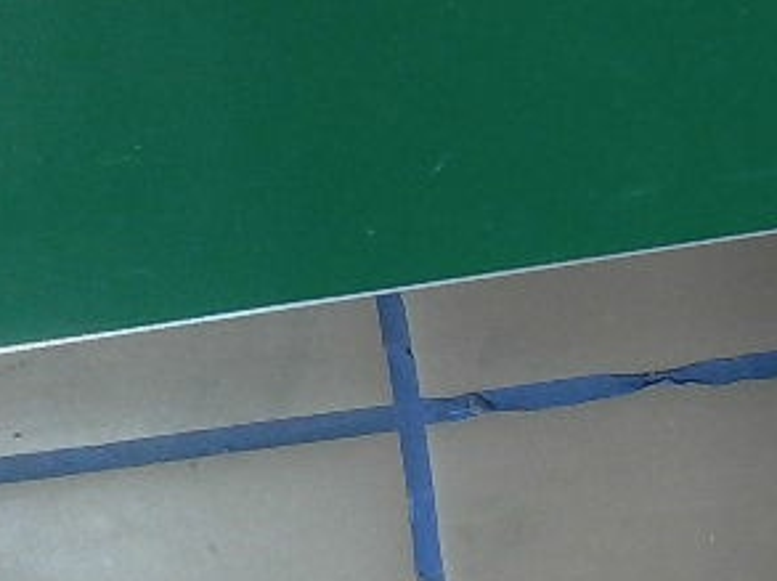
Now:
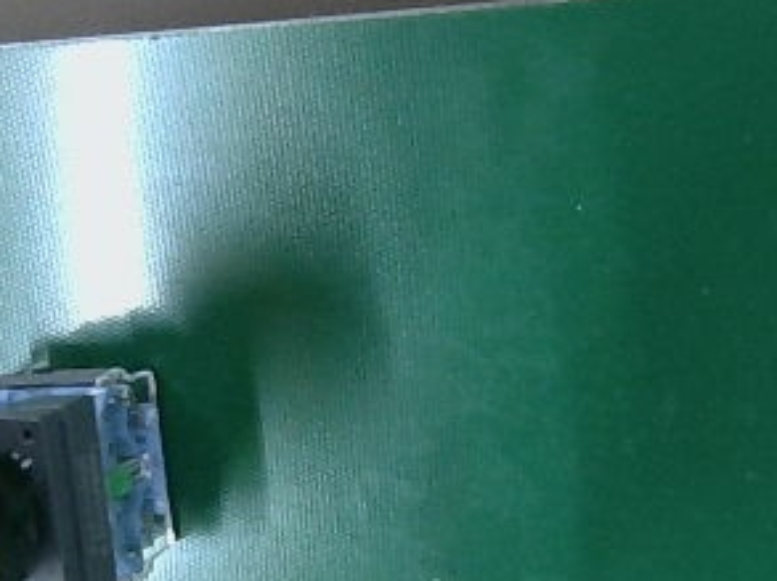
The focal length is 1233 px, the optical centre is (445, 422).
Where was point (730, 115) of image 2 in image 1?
out of view
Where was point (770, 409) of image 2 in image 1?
[352, 12]
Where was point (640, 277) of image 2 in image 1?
out of view
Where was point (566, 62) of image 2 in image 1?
out of view
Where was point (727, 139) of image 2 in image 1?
out of view
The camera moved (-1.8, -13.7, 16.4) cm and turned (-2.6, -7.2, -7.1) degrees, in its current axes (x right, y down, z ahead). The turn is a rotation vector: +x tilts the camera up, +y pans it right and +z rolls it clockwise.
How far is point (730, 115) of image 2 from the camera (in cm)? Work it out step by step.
Match in image 1: out of view, so can't triangulate
Estimated depth ≈ 19.1 cm
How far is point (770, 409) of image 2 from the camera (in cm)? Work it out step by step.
Match in image 1: (352, 12)
Lens distortion: small
Corrected for the turn = (352, 12) rotated by (2.6, 7.2, 7.1) degrees = (562, -50)
Parallax in y = -50 - 409 = -459 px
Pixels from centre = -50 - 422 = -472 px
Depth = (focal length * move down - pixels from centre * move ahead) / parallax = (1233 * (-13.7) - (-472) * 16.4) / (-459) = (-16892.1 - (-7740.8)) / (-459) = -9151.3 / (-459) = 19.9 cm
